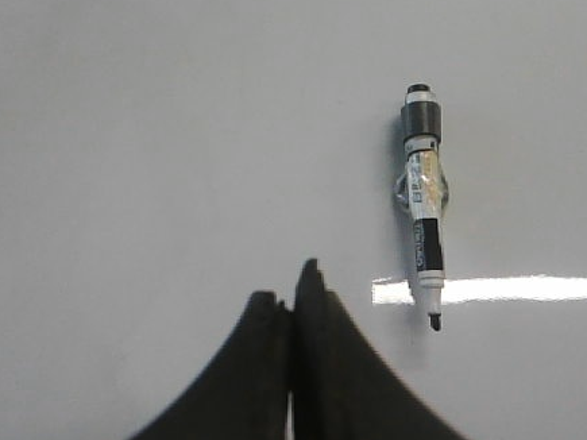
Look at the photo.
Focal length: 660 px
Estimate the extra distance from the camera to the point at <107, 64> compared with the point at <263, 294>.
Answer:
about 28.5 centimetres
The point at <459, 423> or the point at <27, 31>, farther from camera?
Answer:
the point at <27, 31>
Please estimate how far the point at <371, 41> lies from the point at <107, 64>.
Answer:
about 16.7 centimetres
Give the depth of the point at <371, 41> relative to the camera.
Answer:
about 40.6 centimetres
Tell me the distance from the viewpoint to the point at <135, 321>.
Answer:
about 38.1 centimetres
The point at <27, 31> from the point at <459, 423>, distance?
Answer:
about 35.2 centimetres
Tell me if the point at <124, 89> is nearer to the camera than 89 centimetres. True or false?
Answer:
true
